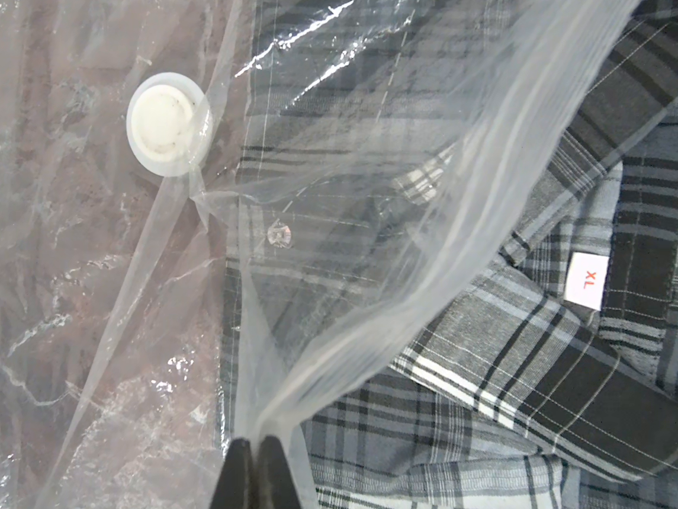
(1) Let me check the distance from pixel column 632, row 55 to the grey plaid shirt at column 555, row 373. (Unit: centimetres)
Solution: Straight line: 13.4cm.
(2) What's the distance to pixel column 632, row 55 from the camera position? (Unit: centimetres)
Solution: Around 19.8cm.
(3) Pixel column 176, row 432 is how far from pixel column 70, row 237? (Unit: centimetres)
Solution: Roughly 13.1cm in a straight line.
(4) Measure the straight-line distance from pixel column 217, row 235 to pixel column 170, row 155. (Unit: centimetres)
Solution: 5.4cm or so.
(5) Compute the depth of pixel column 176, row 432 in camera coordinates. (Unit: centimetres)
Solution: Approximately 22.0cm.
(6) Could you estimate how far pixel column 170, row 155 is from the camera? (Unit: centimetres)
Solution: Roughly 21.9cm from the viewpoint.
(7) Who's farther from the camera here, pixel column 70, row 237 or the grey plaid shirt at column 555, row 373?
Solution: That's pixel column 70, row 237.
